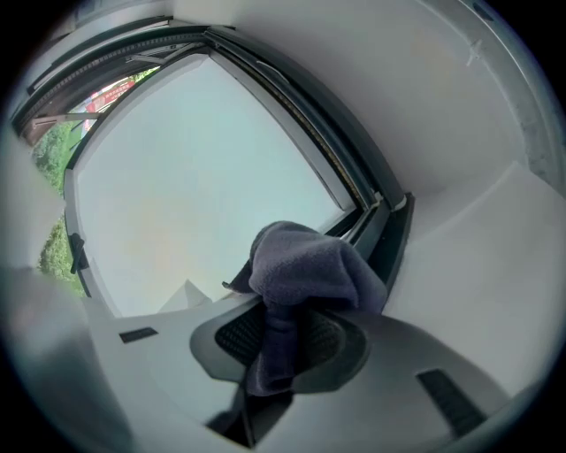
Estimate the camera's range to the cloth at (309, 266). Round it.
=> 8 cm.
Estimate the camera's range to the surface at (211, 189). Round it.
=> 27 cm.
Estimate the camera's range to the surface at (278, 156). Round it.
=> 29 cm.
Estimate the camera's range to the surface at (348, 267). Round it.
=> 8 cm.
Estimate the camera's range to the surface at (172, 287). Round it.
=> 24 cm.
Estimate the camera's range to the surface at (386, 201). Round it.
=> 21 cm.
